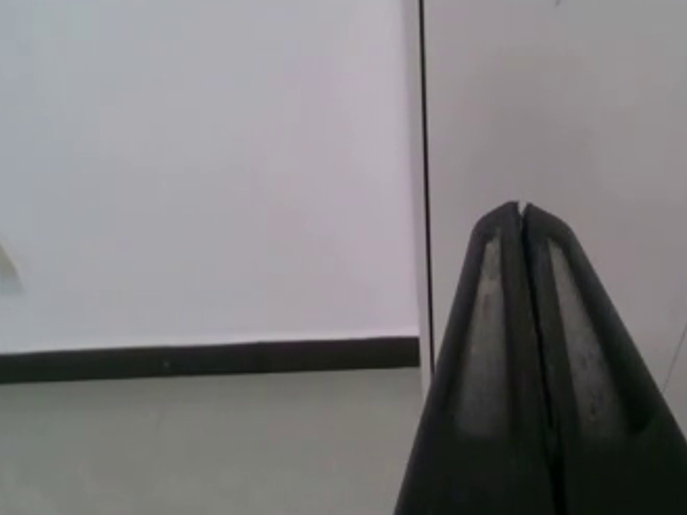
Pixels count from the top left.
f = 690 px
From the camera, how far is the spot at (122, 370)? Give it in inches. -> The estimated depth of the spot at (122, 370) from the camera is 43.6 in.
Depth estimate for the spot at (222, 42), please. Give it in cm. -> The distance from the camera to the spot at (222, 42) is 72.6 cm.
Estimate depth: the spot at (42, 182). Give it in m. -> In camera coordinates, the spot at (42, 182) has a depth of 0.871 m.
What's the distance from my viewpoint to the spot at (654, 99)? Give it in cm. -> In camera coordinates, the spot at (654, 99) has a depth of 42.8 cm.
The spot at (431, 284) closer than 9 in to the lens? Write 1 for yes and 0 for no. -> 0
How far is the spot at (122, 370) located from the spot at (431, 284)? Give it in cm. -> From the spot at (122, 370) to the spot at (431, 284) it is 70.2 cm.
